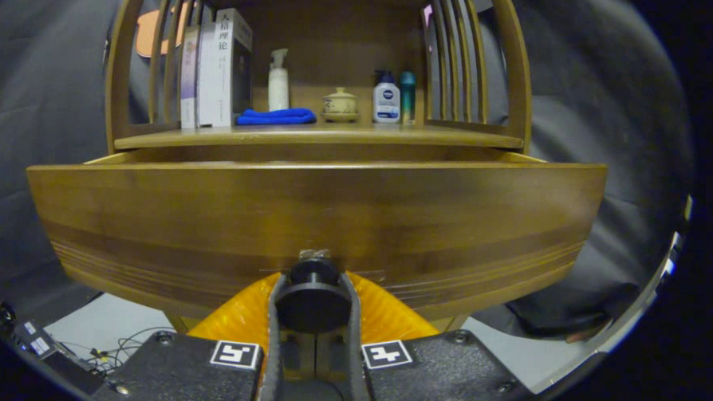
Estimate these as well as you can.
The point at (207, 168) has a depth from the camera of five inches.
In camera coordinates, the point at (340, 109) has a depth of nineteen inches.
The z-distance from the camera to the point at (240, 20) is thirteen inches.
The distance from the camera to the point at (403, 288) comes out to six inches.
